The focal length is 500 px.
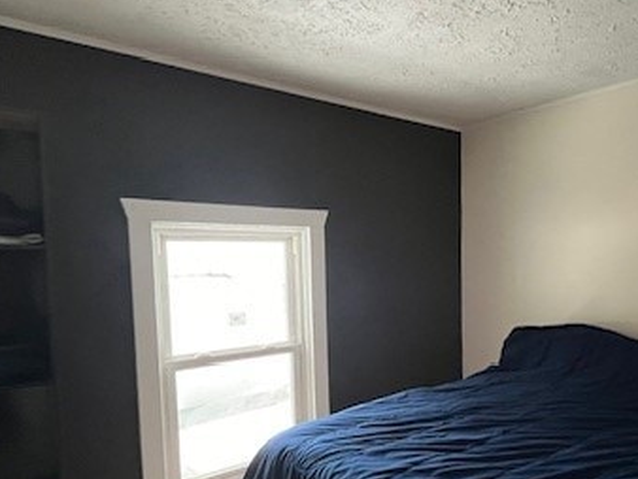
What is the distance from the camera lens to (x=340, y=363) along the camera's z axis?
3.08 m

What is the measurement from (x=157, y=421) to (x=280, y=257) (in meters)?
1.09

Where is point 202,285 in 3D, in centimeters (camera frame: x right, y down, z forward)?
(-59, 26, 280)

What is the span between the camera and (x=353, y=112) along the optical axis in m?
3.25

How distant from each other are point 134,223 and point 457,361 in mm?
2406

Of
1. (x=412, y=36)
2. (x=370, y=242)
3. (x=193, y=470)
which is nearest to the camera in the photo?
(x=412, y=36)

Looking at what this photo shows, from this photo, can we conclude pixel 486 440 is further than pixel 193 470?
No

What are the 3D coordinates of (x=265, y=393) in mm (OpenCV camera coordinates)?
(-295, 923, 2981)

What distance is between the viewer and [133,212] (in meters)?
2.50

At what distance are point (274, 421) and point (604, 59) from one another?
8.81 ft

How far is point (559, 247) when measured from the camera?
9.85ft

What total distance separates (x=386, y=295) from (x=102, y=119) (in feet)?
6.02

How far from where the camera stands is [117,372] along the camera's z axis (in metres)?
2.45

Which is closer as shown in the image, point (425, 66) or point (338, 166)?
point (425, 66)

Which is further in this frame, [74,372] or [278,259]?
[278,259]

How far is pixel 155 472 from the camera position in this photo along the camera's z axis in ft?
8.17

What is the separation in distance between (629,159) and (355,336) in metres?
1.95

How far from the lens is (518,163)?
330 centimetres

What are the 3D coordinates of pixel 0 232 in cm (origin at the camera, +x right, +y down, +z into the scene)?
(-110, -1, 202)

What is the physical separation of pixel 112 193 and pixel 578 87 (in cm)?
255

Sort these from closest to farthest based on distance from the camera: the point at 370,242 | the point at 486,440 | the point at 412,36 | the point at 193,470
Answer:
1. the point at 486,440
2. the point at 412,36
3. the point at 193,470
4. the point at 370,242

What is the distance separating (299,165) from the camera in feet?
9.83

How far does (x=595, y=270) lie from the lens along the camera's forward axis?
280 cm
